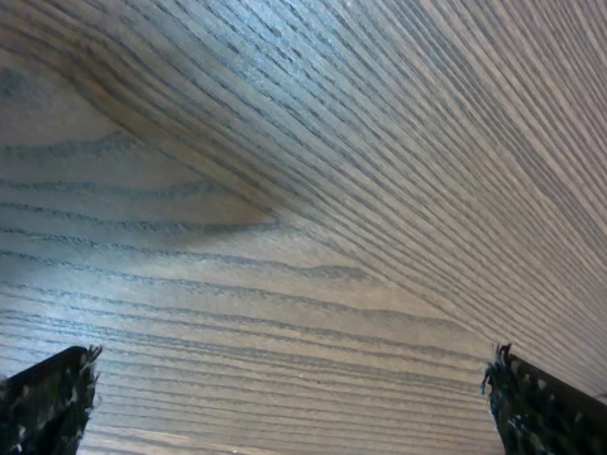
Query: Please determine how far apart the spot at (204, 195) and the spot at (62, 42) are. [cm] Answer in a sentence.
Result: A string stretched from the spot at (204, 195) to the spot at (62, 42) would measure 6.1 centimetres.
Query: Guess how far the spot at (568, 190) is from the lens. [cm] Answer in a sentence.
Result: The z-distance from the camera to the spot at (568, 190) is 21.8 centimetres.
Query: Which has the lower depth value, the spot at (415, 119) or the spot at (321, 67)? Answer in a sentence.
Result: Between the spot at (415, 119) and the spot at (321, 67), the one closer to the camera is the spot at (321, 67).
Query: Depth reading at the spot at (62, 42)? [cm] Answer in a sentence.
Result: Along the camera's viewing axis, the spot at (62, 42) is 11.0 centimetres out.
